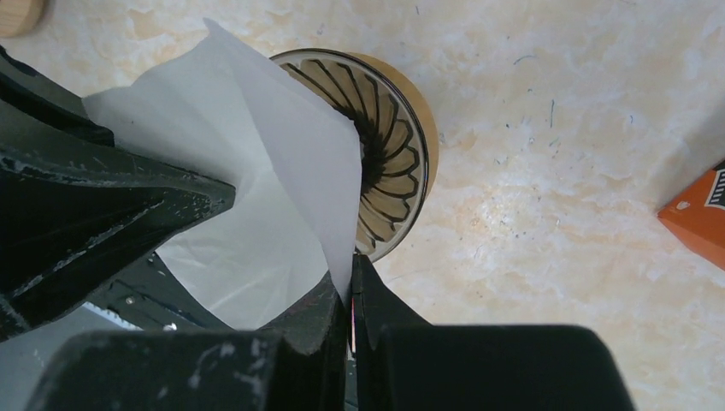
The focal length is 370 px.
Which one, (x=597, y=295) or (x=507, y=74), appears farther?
(x=597, y=295)

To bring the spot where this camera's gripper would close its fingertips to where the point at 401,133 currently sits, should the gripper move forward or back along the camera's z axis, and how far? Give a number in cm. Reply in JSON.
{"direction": "forward", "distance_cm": 2.7}

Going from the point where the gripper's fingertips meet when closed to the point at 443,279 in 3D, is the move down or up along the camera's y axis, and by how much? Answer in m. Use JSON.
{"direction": "down", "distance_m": 0.056}

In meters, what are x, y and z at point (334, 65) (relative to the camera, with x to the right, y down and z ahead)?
(-0.013, -0.064, 0.167)

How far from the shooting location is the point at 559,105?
330mm

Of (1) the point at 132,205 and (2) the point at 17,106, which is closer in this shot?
(2) the point at 17,106

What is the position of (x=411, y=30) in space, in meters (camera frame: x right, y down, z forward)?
(0.044, -0.161, 0.335)

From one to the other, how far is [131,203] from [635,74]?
38.1 centimetres

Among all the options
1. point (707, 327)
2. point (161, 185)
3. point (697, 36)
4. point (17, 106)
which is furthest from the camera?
point (707, 327)

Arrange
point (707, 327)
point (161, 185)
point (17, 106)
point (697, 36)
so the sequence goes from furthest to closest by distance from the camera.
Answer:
1. point (707, 327)
2. point (697, 36)
3. point (161, 185)
4. point (17, 106)

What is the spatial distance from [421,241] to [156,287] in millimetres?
342

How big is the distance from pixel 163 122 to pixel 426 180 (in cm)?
10.8

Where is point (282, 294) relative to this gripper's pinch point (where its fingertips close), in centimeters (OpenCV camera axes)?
(-3.1, 1.7, 1.3)

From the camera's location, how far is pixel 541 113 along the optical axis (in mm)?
334

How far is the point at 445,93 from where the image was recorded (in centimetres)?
34.5

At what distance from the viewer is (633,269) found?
0.357m

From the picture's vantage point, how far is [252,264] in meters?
0.164

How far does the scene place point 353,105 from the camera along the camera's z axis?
0.195m

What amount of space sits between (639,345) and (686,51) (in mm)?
281

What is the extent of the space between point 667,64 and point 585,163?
0.325ft

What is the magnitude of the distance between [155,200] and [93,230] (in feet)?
0.063

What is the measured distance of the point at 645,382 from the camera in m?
0.387

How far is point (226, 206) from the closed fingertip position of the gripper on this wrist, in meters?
0.059

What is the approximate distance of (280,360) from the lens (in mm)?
35

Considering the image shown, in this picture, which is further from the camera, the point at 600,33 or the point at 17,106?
the point at 600,33

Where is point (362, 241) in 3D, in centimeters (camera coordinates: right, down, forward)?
(0.0, 1.7, 19.6)

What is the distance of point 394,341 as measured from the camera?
0.118 ft
